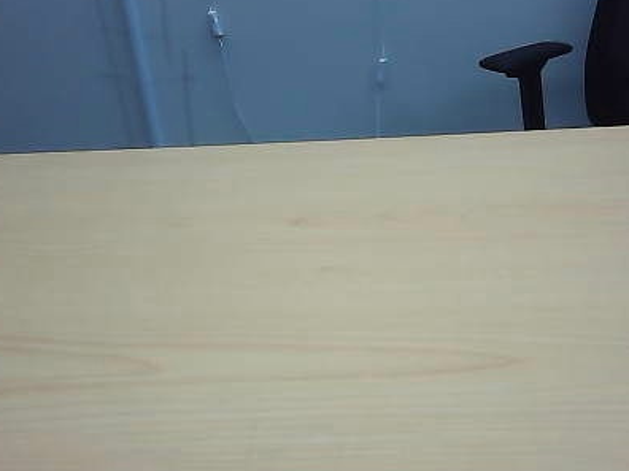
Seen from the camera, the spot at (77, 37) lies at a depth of 2.01 m.
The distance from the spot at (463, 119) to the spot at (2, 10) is 1.26 m.
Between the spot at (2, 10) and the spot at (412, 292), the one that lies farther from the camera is the spot at (2, 10).
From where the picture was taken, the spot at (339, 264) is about 0.49 m away.
